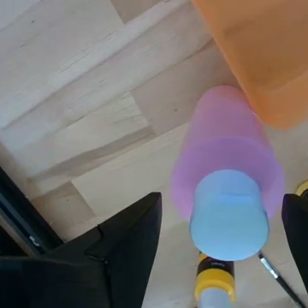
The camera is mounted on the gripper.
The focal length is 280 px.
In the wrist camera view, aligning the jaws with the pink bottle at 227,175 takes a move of 0.2 cm right and 1.4 cm up.
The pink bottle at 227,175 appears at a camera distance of 10.4 cm.
